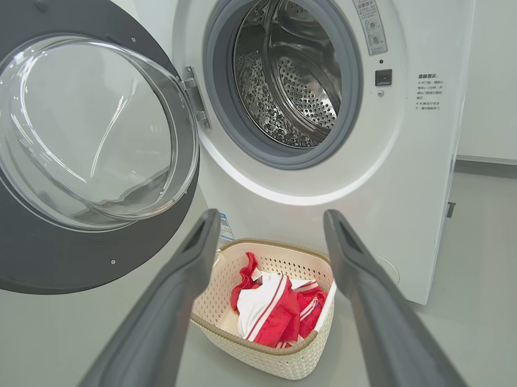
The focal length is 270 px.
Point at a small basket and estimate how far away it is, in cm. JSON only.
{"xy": [289, 363], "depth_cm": 40.5}
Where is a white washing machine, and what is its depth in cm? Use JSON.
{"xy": [349, 93], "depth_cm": 38.8}
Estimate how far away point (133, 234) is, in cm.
43.8
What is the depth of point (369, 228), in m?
0.485
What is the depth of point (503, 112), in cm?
74.3
